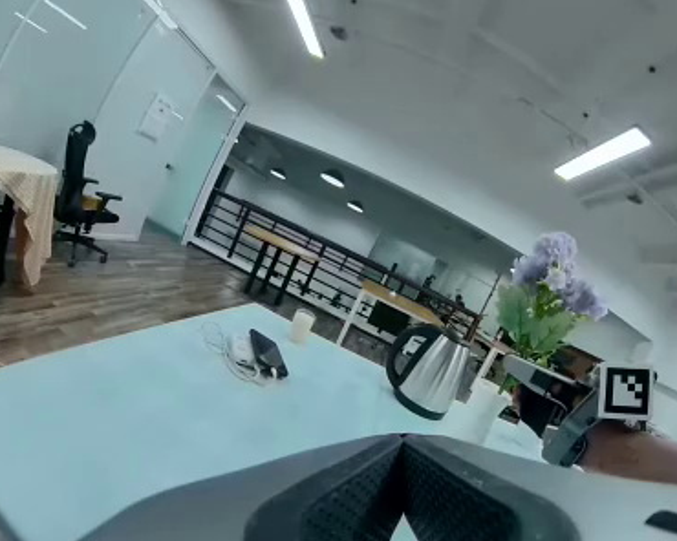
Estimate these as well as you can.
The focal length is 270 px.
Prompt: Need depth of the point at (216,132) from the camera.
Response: approx. 4202 mm

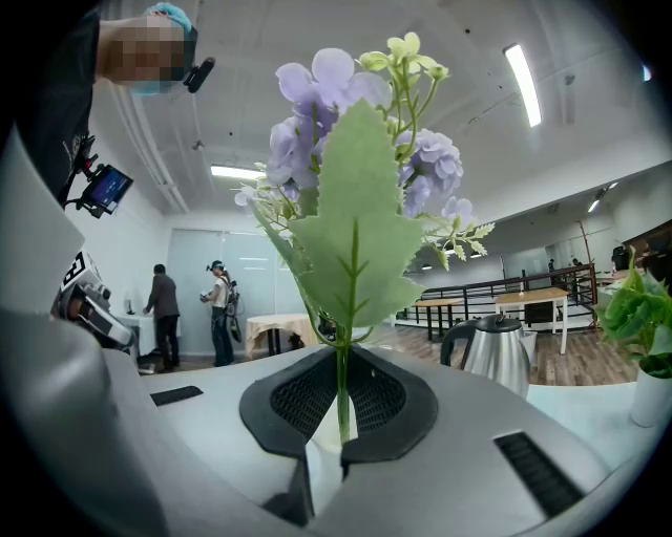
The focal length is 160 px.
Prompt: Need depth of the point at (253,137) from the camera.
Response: approx. 1969 mm

